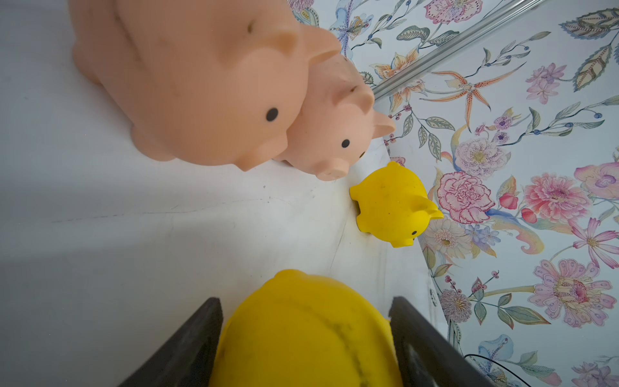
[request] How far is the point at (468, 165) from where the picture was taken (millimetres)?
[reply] About 658 mm
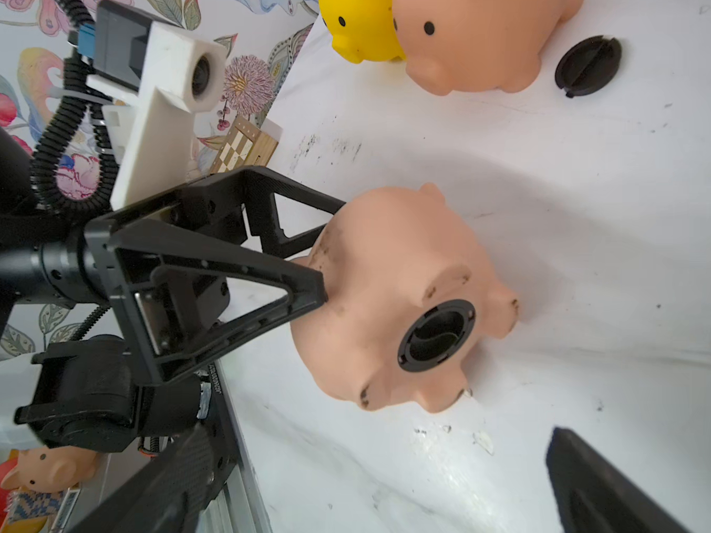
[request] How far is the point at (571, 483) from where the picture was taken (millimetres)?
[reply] About 85 mm
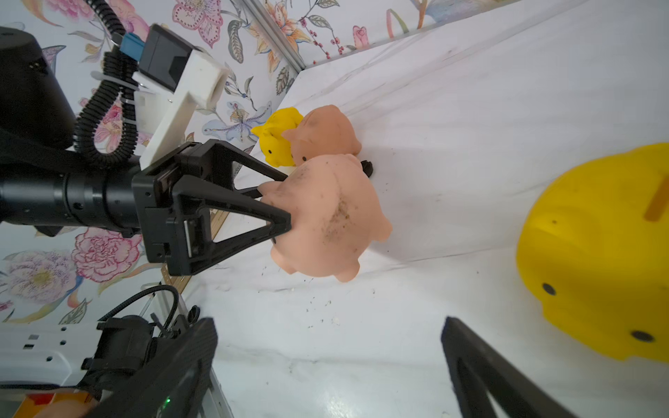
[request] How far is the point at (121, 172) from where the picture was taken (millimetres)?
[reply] About 171 mm
